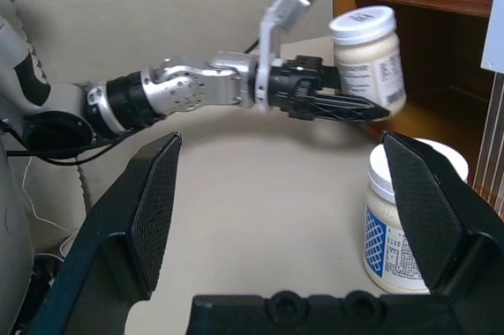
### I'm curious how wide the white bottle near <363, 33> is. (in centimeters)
5

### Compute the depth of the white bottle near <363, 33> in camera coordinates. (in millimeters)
291

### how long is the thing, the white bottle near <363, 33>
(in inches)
3

